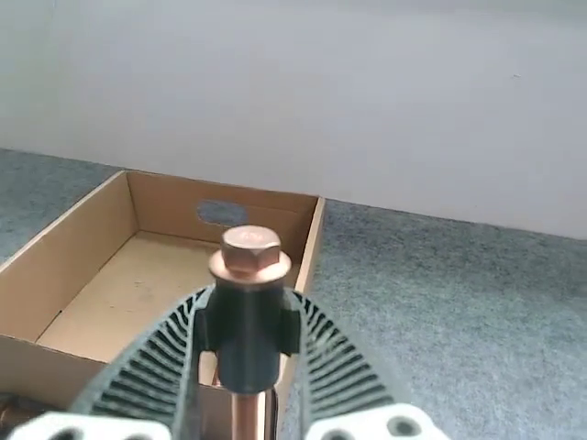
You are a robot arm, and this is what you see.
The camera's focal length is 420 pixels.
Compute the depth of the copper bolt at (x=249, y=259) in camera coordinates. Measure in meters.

0.103 meters

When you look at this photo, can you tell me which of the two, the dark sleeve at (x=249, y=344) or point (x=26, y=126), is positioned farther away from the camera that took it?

Point (x=26, y=126)

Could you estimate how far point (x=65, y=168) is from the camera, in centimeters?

52.7 centimeters

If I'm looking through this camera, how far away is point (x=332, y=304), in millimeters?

337 millimeters

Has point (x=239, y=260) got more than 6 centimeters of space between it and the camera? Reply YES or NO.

YES

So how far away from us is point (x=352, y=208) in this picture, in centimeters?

46.4 centimeters

